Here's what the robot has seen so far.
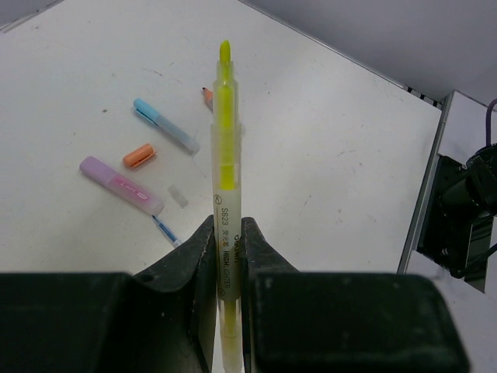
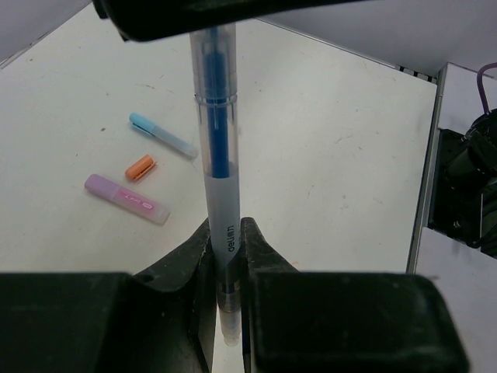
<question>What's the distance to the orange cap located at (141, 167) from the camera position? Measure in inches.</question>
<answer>16.5</answer>
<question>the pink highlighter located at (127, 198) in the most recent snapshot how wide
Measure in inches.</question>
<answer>1.0</answer>
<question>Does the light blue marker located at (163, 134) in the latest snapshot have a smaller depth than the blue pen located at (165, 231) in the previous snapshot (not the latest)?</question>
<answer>nope</answer>
